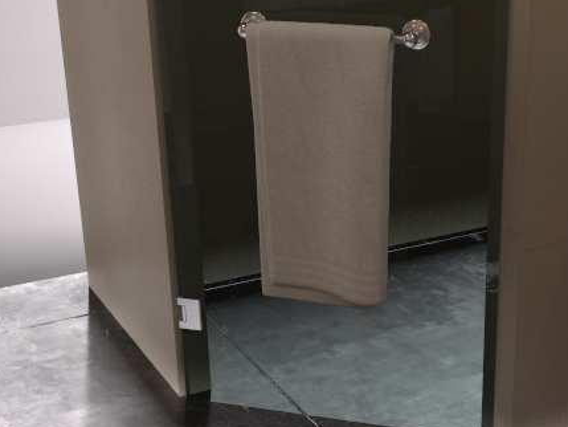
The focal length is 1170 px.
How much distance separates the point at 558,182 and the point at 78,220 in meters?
2.18

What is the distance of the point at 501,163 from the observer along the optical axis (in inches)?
187

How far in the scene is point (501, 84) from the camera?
15.6 ft

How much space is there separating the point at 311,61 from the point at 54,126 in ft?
10.3

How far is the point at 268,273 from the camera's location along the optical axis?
2.67 metres

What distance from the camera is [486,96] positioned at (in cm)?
545

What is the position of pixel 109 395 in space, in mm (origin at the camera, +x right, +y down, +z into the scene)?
(-433, 455, 2959)

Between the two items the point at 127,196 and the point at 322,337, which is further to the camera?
the point at 322,337

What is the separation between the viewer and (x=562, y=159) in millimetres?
2419

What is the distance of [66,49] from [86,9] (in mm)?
291

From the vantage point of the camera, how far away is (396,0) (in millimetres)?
5520

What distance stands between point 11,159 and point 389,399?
1.89m

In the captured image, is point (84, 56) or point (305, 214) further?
point (84, 56)

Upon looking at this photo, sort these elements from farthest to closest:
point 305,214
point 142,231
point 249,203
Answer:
point 249,203, point 142,231, point 305,214

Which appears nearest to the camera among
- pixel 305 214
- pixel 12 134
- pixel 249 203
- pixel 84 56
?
pixel 305 214

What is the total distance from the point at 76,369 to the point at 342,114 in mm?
1128

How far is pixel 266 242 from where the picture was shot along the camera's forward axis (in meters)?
2.63

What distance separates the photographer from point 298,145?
2.50 metres

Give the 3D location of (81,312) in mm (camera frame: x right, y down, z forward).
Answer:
(-581, 286, 3446)

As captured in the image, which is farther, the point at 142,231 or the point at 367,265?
the point at 142,231

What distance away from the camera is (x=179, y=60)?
548cm

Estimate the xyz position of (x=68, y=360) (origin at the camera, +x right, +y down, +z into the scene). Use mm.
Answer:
(-568, 389, 3158)

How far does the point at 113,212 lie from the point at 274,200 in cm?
76
